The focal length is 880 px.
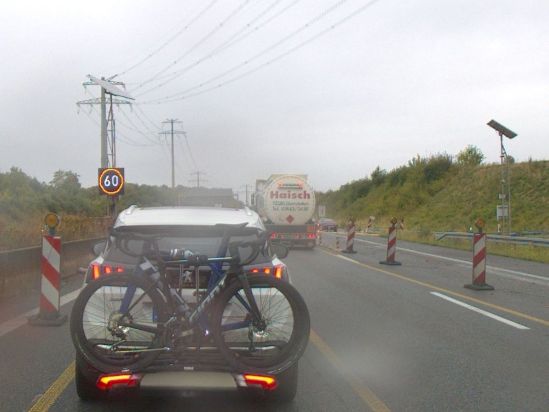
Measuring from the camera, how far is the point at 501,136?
48143 millimetres

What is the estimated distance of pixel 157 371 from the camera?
232 inches

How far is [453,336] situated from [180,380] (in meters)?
6.42

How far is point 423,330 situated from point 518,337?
1.25 metres

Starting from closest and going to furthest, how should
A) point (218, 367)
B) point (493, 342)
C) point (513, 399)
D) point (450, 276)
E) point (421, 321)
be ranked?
point (218, 367), point (513, 399), point (493, 342), point (421, 321), point (450, 276)

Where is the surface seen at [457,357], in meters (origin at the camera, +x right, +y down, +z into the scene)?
(2.02, 1.60, 9.93)

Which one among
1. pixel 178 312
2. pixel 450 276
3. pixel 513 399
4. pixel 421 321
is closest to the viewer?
pixel 178 312

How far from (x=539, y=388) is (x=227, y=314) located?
3.52 meters

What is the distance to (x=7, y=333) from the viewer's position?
11.1 metres

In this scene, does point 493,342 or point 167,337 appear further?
point 493,342

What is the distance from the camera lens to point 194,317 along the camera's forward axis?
602cm

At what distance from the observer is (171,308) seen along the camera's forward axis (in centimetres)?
647

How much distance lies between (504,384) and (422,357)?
156 cm

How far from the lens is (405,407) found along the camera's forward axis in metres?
7.32

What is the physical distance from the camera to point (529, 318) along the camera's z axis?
1390cm

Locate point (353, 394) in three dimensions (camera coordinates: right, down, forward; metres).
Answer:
(0.68, 1.56, 7.72)

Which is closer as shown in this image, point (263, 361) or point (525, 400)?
point (263, 361)

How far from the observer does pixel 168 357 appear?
593 cm

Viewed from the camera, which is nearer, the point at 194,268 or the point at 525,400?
the point at 194,268

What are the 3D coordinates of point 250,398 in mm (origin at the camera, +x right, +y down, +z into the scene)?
(-158, 1228, 5919)

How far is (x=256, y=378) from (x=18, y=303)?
32.4 feet

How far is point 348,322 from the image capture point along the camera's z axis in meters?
12.9

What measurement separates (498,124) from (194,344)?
1707 inches
